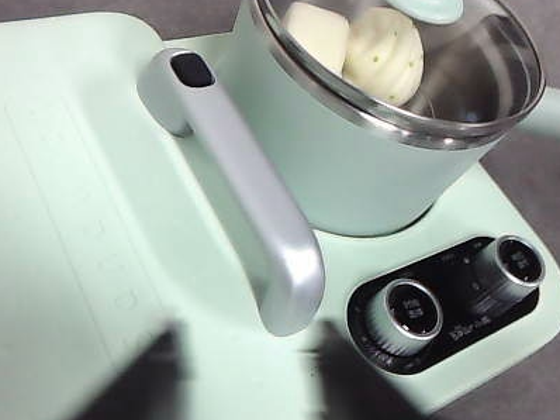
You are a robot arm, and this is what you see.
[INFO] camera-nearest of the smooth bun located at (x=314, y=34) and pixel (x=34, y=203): pixel (x=34, y=203)
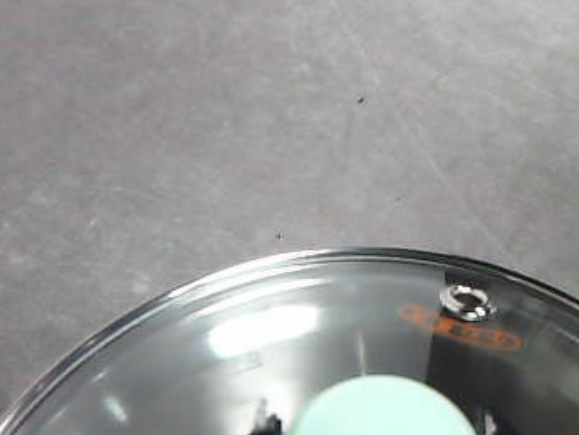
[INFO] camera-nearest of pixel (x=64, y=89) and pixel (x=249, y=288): pixel (x=249, y=288)
